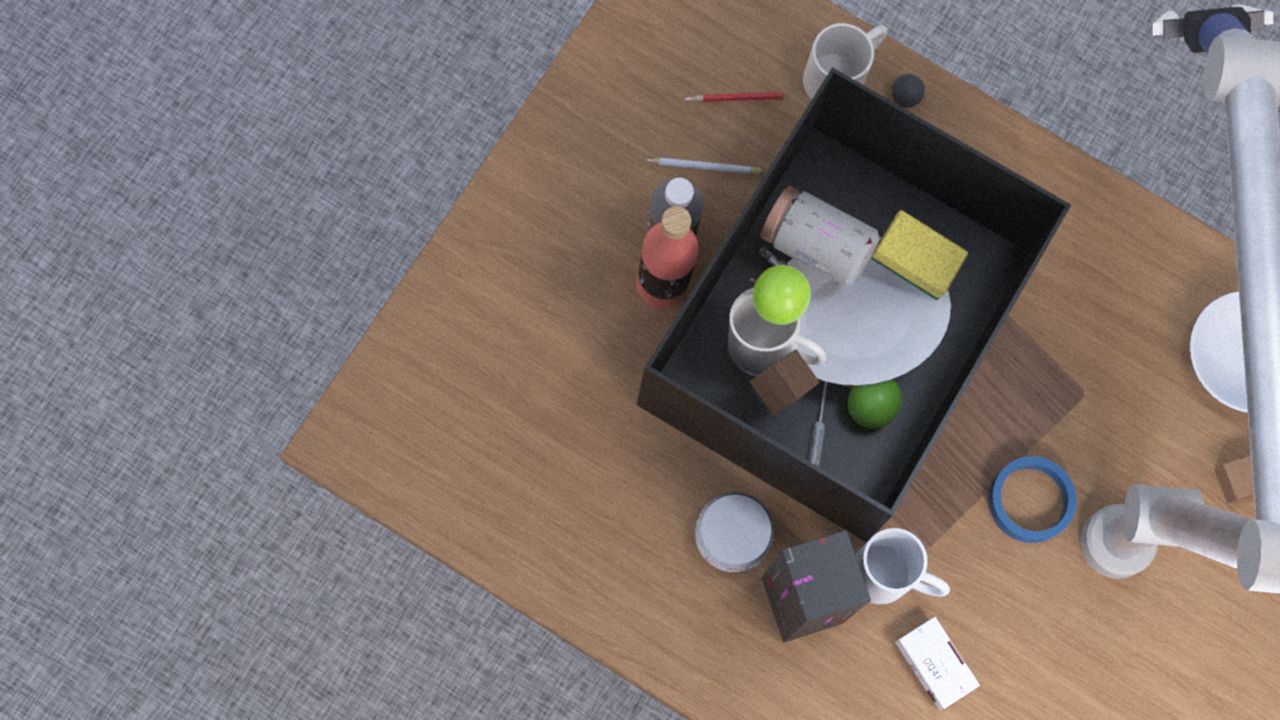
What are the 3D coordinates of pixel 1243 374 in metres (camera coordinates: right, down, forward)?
(0.694, 0.017, 2.309)

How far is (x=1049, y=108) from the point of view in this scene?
3.325 metres

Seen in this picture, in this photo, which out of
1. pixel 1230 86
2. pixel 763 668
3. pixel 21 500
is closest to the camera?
pixel 1230 86

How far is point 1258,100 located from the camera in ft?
6.119

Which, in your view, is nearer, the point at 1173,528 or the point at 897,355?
the point at 1173,528

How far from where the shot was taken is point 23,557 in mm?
3054

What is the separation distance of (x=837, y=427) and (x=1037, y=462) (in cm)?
22.6

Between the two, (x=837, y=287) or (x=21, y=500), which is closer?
(x=837, y=287)

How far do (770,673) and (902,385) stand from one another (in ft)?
1.185

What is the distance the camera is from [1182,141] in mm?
3322

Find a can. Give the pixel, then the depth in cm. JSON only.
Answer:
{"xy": [734, 532], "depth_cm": 220.1}

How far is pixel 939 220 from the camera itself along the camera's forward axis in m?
2.338

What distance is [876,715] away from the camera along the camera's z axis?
2.194 metres

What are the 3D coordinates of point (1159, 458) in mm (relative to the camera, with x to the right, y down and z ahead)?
(591, 112, 2284)

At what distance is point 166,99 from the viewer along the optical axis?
3249 millimetres

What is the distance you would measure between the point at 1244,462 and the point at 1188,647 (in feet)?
0.711

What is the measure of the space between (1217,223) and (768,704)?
1488mm

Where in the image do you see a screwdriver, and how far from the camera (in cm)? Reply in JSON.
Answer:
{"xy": [818, 433], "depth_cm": 225.5}

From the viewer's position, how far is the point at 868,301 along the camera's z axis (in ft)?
7.496
